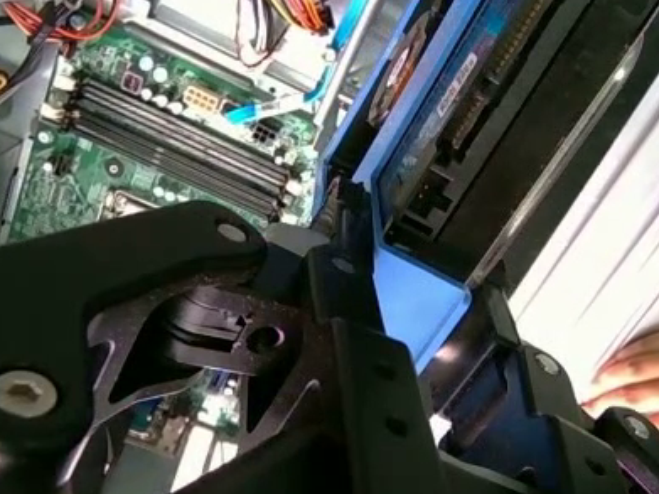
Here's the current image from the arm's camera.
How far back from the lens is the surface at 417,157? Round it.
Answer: 0.14 m
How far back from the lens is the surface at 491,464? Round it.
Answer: 0.11 m
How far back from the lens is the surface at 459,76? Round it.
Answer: 0.13 m
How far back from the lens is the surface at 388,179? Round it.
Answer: 0.15 m
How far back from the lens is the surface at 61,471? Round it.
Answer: 0.07 m
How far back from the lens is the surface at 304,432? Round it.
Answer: 0.08 m
